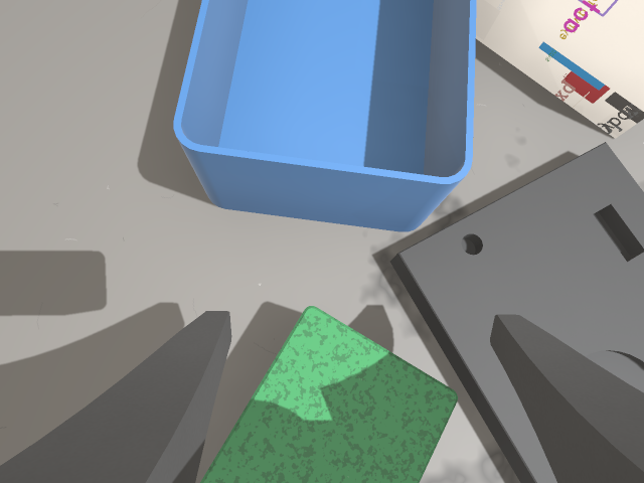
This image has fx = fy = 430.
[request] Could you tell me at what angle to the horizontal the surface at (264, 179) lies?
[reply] ~90 degrees
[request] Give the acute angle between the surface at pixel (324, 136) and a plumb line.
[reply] ~90 degrees
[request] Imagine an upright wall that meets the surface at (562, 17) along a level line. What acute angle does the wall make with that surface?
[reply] ~0 degrees
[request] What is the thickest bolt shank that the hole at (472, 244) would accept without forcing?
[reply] ~10 millimetres
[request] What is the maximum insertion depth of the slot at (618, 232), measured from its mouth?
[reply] ~9 millimetres
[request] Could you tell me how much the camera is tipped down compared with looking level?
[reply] ~74 degrees
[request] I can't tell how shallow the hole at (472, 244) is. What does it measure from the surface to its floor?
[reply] ~8 millimetres
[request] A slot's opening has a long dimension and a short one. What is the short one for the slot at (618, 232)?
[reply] ~11 millimetres
